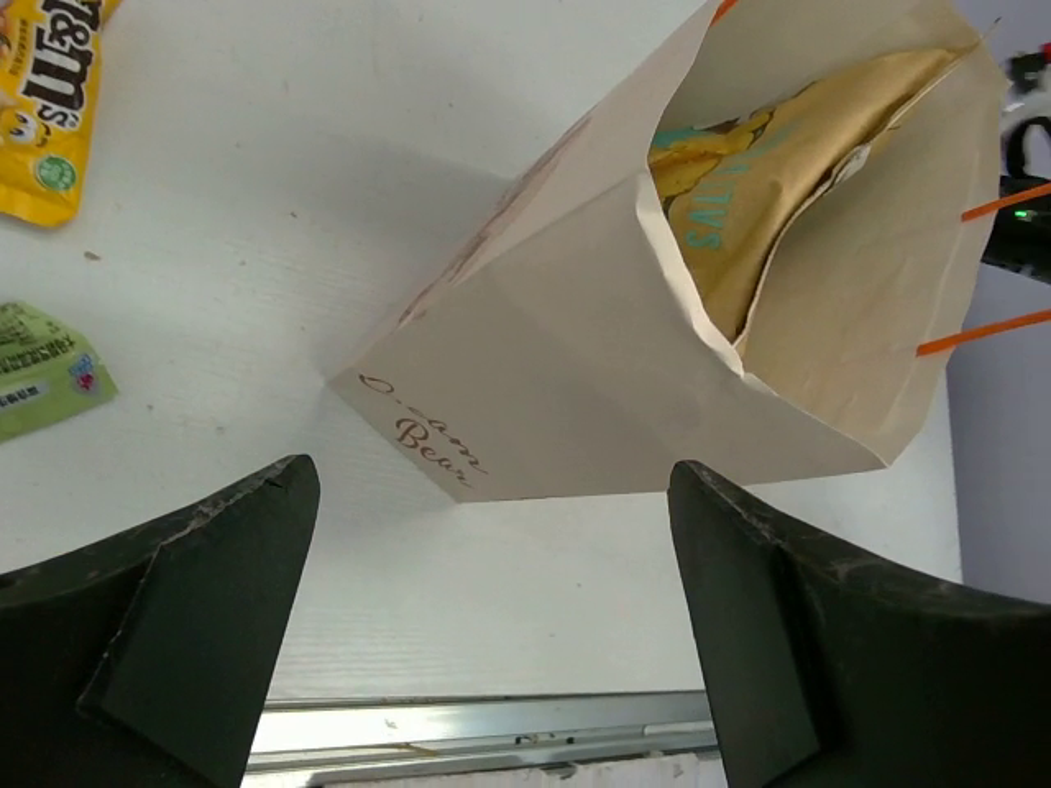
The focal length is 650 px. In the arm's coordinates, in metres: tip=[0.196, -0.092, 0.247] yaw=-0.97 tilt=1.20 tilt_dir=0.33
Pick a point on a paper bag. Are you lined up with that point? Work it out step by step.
Paper bag: at (560, 365)
Spot straight below the gripper: (252, 515)
Gap right in the image ~ 0.050 m
Gap up in the image ~ 0.043 m
Image right, in the arm's axes = (cos(yaw), sin(yaw)) = (cos(-0.97), sin(-0.97)) = (0.565, -0.825)
Image up, in the arm's axes = (-sin(yaw), cos(yaw)) = (0.825, 0.565)
Move = gap right * image right + gap up * image up = 0.050 * (0.565, -0.825) + 0.043 * (0.825, 0.565) = (0.064, -0.017) m
Goal = tip + move = (0.196, -0.092) + (0.064, -0.017) = (0.260, -0.109) m
Length of the move = sqrt(0.064**2 + (-0.017)**2) = 0.066 m
Lined up (within 0.02 m)? 0.066 >= 0.02, so no
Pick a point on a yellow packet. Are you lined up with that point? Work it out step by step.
Yellow packet: at (50, 36)
Spot straight below the gripper: (252, 515)
Gap right in the image ~ -0.118 m
Gap up in the image ~ 0.214 m
Image right, in the arm's axes = (cos(yaw), sin(yaw)) = (cos(-0.97), sin(-0.97)) = (0.565, -0.825)
Image up, in the arm's axes = (-sin(yaw), cos(yaw)) = (0.825, 0.565)
Move = gap right * image right + gap up * image up = -0.118 * (0.565, -0.825) + 0.214 * (0.825, 0.565) = (0.110, 0.218) m
Goal = tip + move = (0.196, -0.092) + (0.110, 0.218) = (0.306, 0.126) m
Length of the move = sqrt(0.110**2 + 0.218**2) = 0.244 m
Lined up (within 0.02 m)? 0.244 >= 0.02, so no
